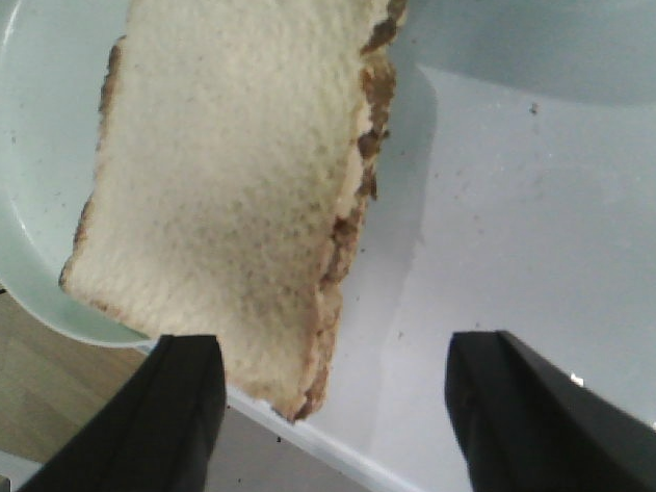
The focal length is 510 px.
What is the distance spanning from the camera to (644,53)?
0.148 m

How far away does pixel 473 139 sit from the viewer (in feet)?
0.553

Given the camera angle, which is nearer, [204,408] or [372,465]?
[204,408]

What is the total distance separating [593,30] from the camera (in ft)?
0.501

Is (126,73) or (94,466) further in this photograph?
(126,73)

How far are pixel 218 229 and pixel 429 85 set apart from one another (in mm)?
85

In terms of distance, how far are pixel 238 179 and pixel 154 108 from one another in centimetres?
4.3

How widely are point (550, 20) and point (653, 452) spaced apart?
0.432 feet

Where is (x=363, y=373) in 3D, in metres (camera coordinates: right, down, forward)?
(0.013, 0.047, 0.190)

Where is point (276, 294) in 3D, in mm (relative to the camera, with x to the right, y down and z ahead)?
(-16, 15, 155)

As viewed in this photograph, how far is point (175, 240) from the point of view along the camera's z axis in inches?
6.75

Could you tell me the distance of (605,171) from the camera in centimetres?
15.4

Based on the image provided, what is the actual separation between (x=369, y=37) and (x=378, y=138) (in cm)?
2.7

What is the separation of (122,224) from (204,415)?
4.22 inches

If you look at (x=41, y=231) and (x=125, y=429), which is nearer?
(x=125, y=429)

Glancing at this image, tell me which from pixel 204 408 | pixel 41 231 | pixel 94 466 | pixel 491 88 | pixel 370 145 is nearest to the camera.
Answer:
pixel 94 466

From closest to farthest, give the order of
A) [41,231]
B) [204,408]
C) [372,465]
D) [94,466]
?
[94,466]
[204,408]
[372,465]
[41,231]

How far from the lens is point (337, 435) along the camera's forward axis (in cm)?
19.7

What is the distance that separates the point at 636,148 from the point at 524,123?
0.032m

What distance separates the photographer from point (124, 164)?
18.1 cm

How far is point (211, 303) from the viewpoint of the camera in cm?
16.5

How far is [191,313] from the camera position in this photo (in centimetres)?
16.9

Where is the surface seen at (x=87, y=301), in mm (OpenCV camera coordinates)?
(-89, 20, 191)
